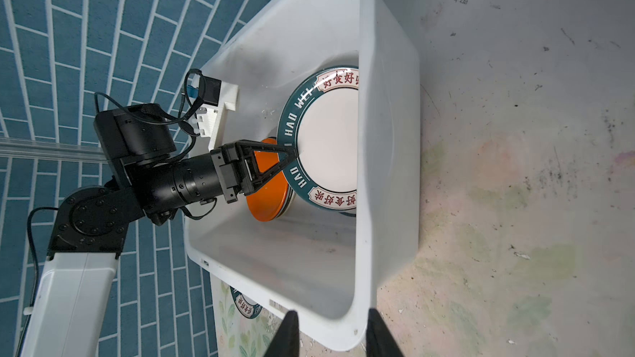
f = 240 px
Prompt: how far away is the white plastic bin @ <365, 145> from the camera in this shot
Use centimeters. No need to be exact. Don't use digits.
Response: eighteen centimetres

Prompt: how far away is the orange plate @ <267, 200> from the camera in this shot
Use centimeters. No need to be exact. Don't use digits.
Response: forty-seven centimetres

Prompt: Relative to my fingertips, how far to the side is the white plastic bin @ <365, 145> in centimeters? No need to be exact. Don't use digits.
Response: three centimetres to the right

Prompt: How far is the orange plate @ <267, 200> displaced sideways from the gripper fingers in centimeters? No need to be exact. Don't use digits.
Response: eleven centimetres to the left

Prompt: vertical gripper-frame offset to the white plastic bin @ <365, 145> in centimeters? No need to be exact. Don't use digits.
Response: three centimetres up

